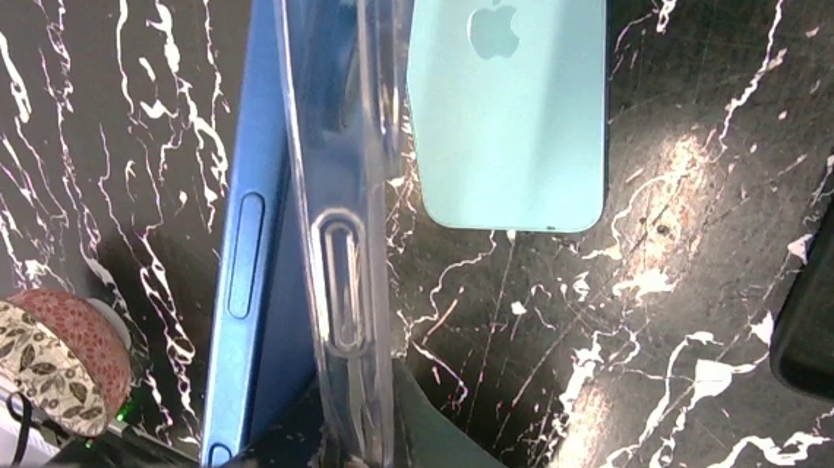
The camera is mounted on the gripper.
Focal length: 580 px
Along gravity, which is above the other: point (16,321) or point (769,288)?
point (16,321)
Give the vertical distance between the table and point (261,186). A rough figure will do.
approx. 16 cm
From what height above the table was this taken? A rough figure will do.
approx. 21 cm
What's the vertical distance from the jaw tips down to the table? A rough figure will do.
approx. 11 cm
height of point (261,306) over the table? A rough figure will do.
approx. 16 cm
